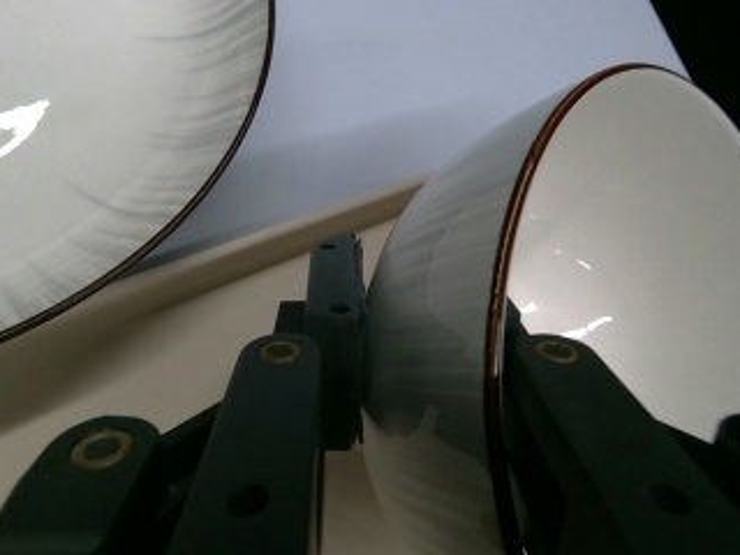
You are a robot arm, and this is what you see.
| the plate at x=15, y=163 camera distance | 0.103 m |
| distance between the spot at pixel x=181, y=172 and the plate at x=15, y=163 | 0.036 m |
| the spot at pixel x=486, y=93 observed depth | 0.197 m |
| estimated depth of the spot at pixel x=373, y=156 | 0.160 m |
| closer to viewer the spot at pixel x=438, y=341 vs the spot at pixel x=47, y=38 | the spot at pixel x=438, y=341 |
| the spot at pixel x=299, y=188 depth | 0.143 m |
